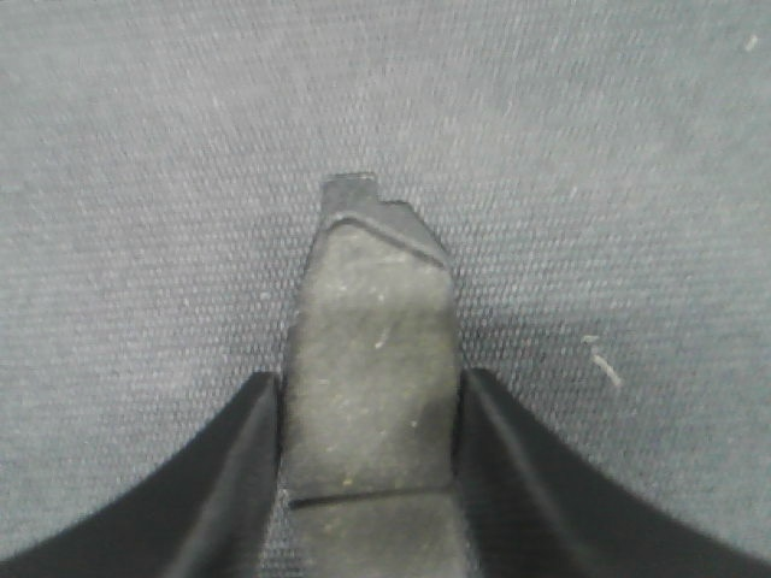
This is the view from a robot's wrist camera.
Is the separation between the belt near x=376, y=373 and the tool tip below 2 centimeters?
Yes.
